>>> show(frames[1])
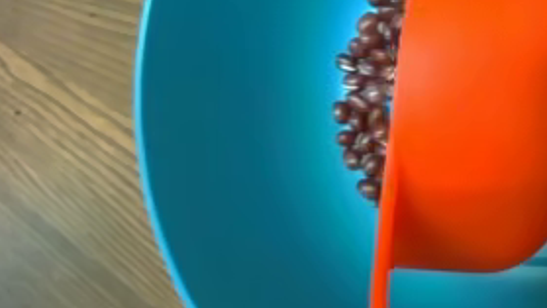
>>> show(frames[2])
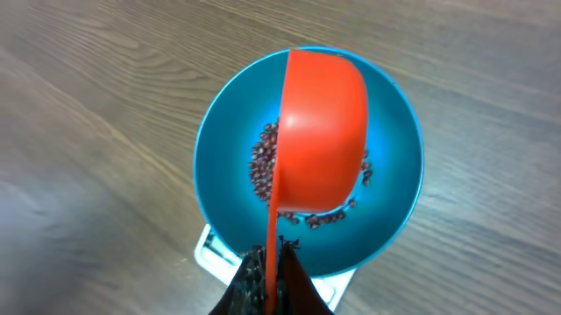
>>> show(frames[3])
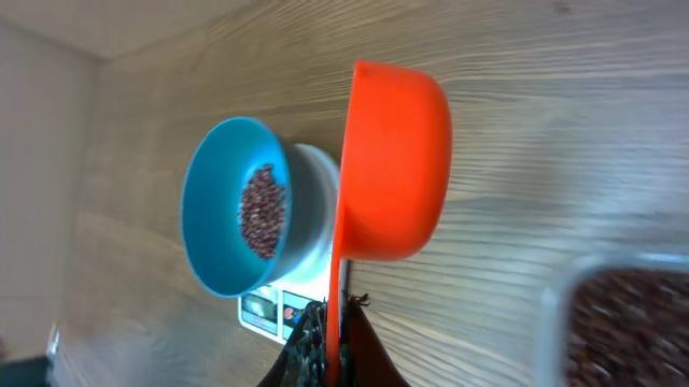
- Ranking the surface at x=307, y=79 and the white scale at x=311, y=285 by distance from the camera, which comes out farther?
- It would be the surface at x=307, y=79.
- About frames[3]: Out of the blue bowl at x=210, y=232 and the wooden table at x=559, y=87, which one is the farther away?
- The blue bowl is farther.
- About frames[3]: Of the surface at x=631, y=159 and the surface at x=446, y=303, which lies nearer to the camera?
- The surface at x=631, y=159, by the look of it.
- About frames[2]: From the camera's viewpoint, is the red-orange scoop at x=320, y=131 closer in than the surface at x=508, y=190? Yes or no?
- yes
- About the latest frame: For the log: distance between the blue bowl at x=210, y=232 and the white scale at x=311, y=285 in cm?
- It comes to 13 centimetres.
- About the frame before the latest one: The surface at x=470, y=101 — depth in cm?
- That's 26 centimetres.
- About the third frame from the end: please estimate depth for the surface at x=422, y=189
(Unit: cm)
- Depth: 8 centimetres.
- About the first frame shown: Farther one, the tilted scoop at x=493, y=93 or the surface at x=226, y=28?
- The surface at x=226, y=28 is deeper.
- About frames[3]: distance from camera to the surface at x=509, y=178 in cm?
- Somewhere near 27 centimetres.
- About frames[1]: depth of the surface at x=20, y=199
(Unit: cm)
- I'd estimate 37 centimetres.
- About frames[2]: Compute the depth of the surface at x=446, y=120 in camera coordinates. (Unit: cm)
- I'd say 27 centimetres.
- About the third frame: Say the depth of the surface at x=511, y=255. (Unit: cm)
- Depth: 27 centimetres.
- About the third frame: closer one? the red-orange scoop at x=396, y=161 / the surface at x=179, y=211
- The red-orange scoop at x=396, y=161, by the look of it.
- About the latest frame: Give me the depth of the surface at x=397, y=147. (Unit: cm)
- Estimated at 9 centimetres.
